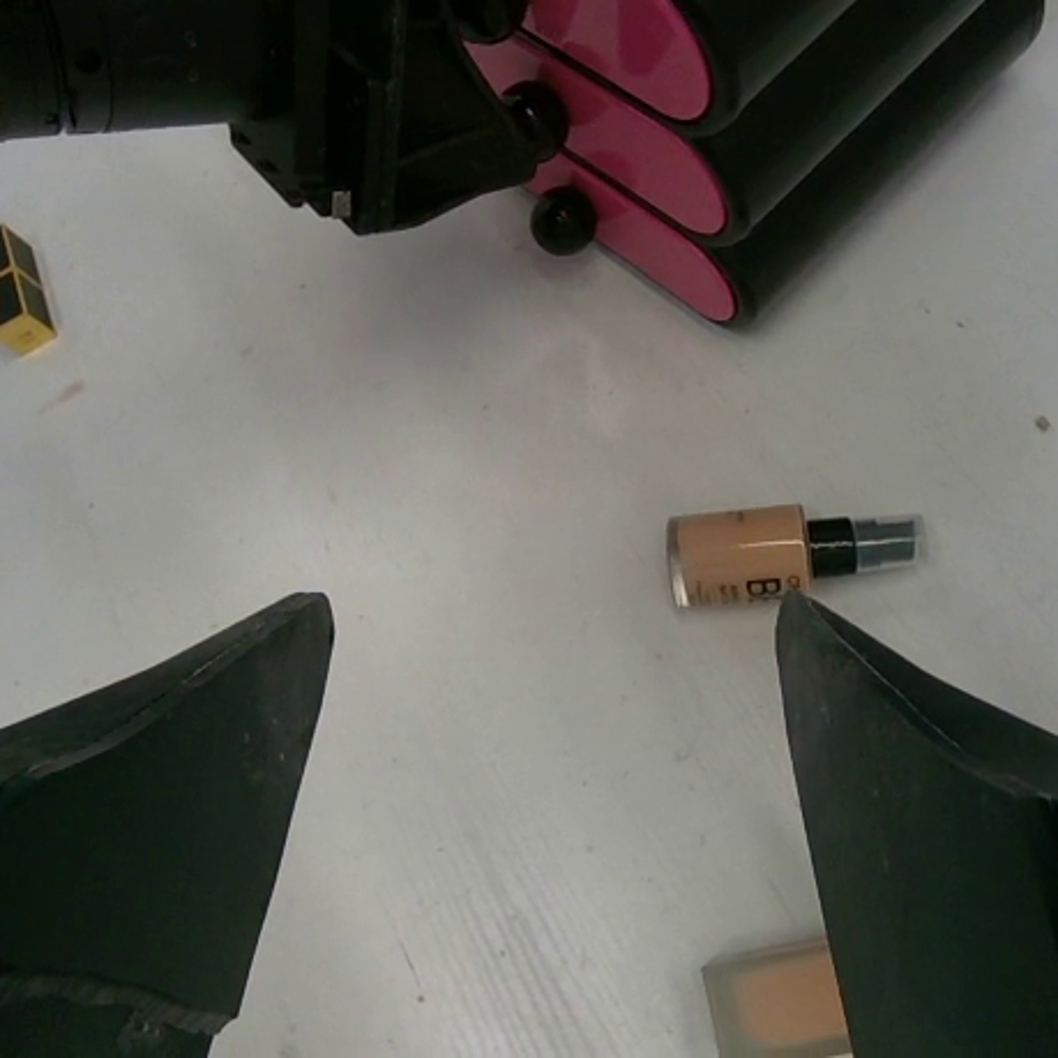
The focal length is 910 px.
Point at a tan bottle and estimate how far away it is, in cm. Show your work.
Location: (745, 556)
Edges: (669, 565), (921, 537)
Size in the image = √((921 - 669)² + (565 - 537)²) = 254 px
True size ≈ 9.4 cm
Depth = focal length · true size / size in the image = 910 · 9.4 / 254 = 33.7 cm
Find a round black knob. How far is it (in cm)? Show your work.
Location: (561, 222)
Edges: (539, 246), (586, 199)
Size in the image = √((586 - 539)² + (246 - 199)²) = 66 px
True size ≈ 3.0 cm
Depth = focal length · true size / size in the image = 910 · 3.0 / 66 = 41.4 cm
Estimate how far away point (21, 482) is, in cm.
46.3
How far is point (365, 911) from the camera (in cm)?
35.0
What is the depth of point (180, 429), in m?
0.454
